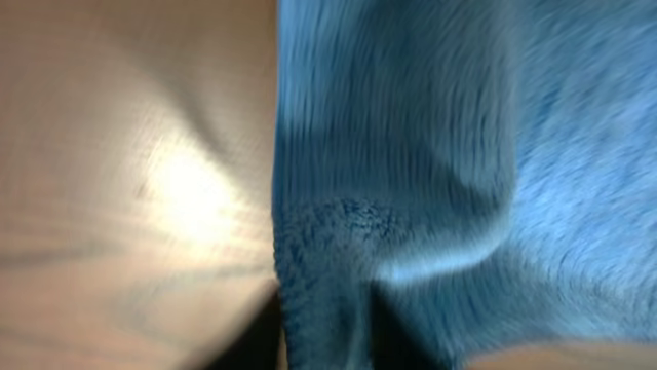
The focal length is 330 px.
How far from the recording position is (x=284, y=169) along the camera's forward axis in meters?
0.140

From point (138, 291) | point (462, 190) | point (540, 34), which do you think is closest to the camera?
point (540, 34)

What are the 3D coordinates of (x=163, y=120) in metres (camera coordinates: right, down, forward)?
(-0.064, -0.025, 0.131)

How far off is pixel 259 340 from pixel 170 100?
0.328 ft

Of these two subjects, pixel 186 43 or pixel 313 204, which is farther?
pixel 313 204

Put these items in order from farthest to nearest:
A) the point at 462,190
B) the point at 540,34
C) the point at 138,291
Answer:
the point at 138,291 → the point at 462,190 → the point at 540,34

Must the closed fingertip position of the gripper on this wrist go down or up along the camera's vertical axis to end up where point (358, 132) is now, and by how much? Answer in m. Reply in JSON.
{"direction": "up", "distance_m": 0.055}

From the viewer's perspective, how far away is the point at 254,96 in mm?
129

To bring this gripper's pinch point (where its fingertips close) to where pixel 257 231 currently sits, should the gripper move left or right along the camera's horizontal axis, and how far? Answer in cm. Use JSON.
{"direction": "left", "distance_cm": 3.1}

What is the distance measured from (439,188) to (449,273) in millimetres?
52

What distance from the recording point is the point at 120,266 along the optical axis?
15.8 cm

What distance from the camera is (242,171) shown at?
0.141 m

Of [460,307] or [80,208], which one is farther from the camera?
[460,307]

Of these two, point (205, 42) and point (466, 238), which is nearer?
point (205, 42)

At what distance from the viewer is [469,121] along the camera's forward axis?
0.429 feet

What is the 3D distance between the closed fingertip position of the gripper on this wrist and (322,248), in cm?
6.0

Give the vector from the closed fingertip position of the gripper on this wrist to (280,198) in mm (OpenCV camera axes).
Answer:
(-19, -28, 51)

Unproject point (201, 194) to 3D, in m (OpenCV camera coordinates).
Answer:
(-0.054, 0.005, 0.145)

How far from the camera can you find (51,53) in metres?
0.118

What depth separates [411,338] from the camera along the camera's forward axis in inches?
2.62

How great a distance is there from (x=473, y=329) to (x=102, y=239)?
198mm

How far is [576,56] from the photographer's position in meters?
0.124

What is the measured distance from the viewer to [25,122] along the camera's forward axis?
0.127 m

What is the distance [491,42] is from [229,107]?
0.100 metres

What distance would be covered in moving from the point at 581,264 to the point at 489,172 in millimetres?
84

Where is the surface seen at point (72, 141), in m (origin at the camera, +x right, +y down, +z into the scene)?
(-0.101, -0.017, 0.132)

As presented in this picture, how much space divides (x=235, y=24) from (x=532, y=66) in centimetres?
11.1
